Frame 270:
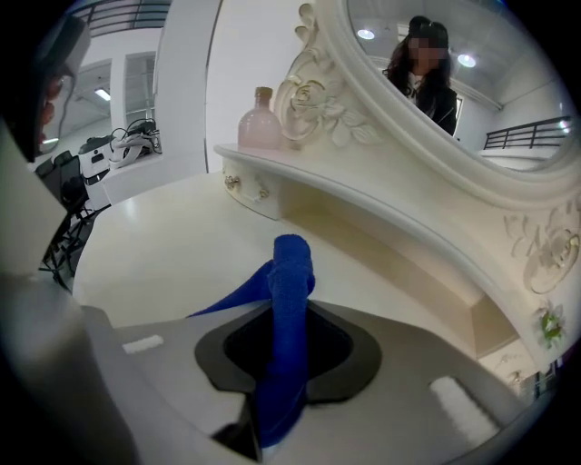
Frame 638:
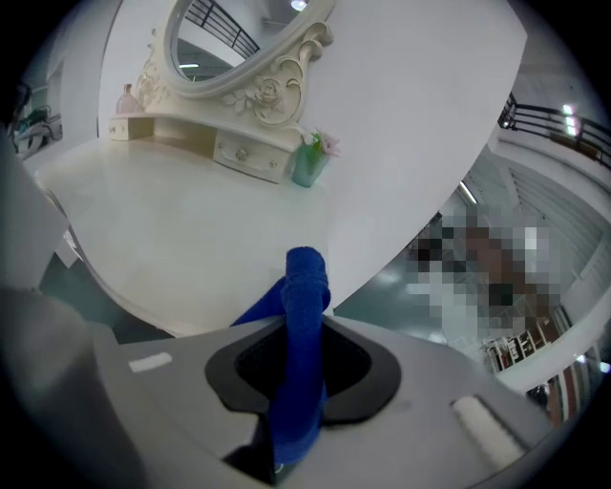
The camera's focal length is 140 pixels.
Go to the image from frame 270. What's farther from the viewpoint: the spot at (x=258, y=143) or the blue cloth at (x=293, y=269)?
The spot at (x=258, y=143) is the farther one.
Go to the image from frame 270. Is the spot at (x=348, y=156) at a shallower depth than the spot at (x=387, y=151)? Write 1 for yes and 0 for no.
0
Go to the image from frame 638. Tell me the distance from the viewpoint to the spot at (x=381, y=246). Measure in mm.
I'd estimate 541 mm.
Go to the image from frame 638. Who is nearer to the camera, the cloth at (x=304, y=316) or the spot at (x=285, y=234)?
the cloth at (x=304, y=316)
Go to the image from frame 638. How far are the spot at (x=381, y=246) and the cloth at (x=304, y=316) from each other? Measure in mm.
Best guess: 553 mm.
